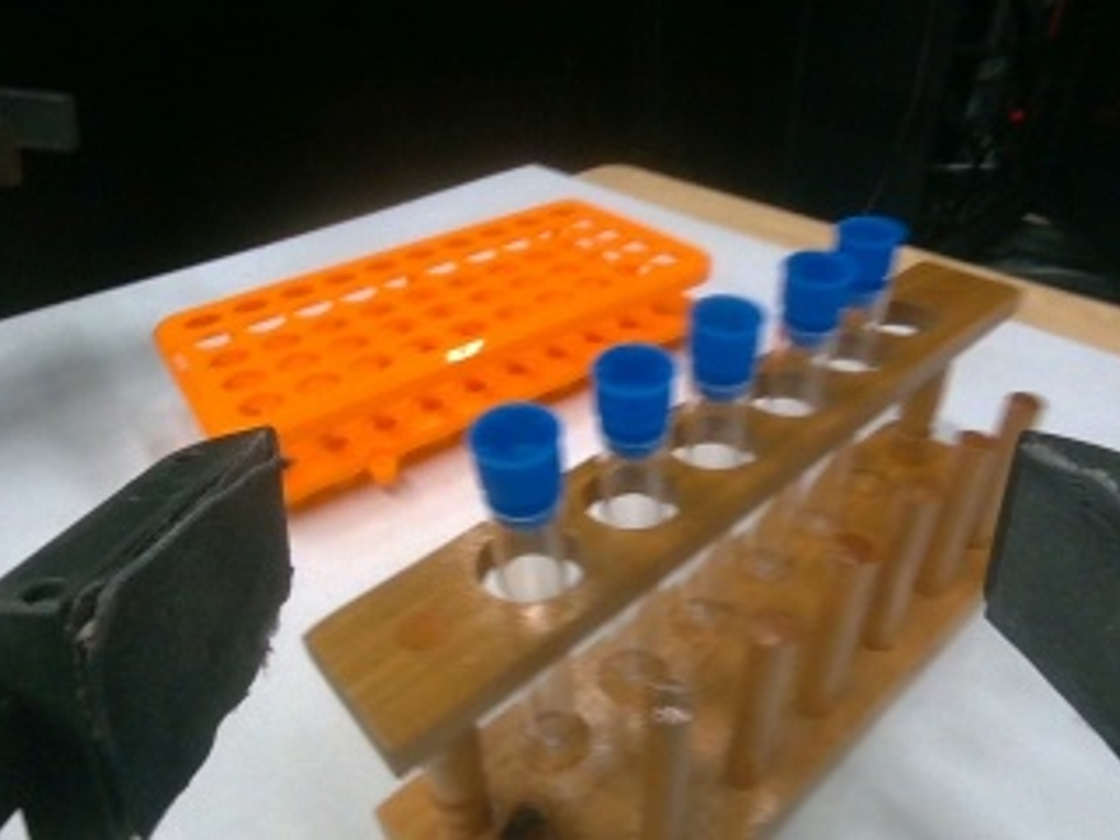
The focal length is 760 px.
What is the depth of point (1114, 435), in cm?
31.6
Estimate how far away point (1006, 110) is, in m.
1.839
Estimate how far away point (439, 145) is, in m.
1.308
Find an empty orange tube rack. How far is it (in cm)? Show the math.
Position in the image: (432, 330)
Edge pixels: (202, 423), (708, 269)
Size in the image = sqrt((708 - 202)^2 + (423 - 269)^2) = 529 px
True size ≈ 23.4 cm
Distance = focal length * true size / size in the image = 760 * 23.4 / 529 = 33.6 cm
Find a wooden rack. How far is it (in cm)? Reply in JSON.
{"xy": [659, 579], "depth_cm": 16.2}
